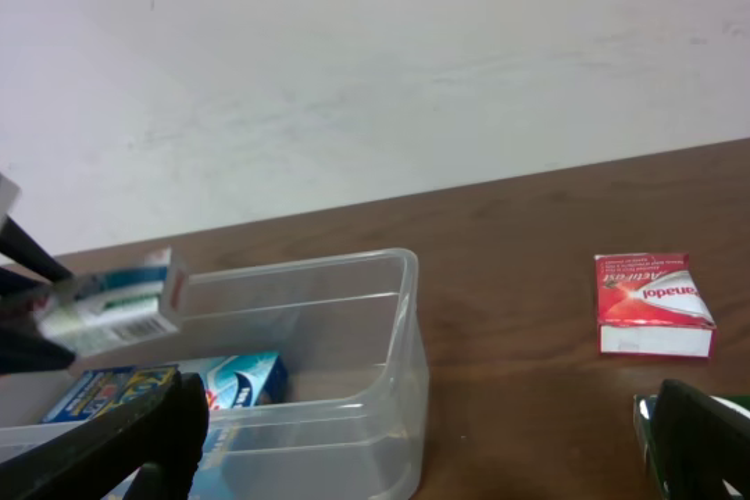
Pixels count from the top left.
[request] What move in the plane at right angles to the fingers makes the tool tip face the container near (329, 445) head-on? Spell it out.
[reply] Left: five centimetres, down: nine centimetres.
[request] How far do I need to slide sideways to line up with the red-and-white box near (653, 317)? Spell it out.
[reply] Right: fifteen centimetres.
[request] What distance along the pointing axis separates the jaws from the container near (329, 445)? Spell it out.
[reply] Eight centimetres.
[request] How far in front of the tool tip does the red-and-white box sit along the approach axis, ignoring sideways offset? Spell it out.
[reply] Eighteen centimetres.
